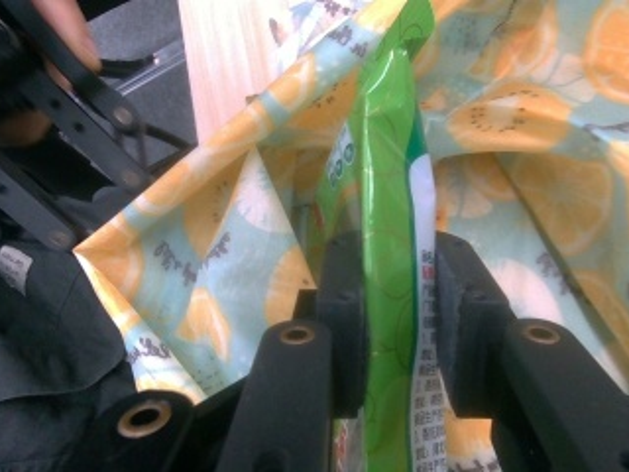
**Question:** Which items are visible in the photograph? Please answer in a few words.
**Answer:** Green packet, fruit-patterned cloth, black gripper, part of a hand, dark fabric

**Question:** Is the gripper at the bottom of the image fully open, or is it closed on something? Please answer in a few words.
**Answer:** Closed on an object

**Question:** Can you estimate how far the bag @ (624, 197) is from the green snack packet @ (388, 148)? Measure in millimeters. Answer in JSON.
**Answer:** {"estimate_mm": 86}

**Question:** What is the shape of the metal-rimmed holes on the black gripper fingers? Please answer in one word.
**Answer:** Round

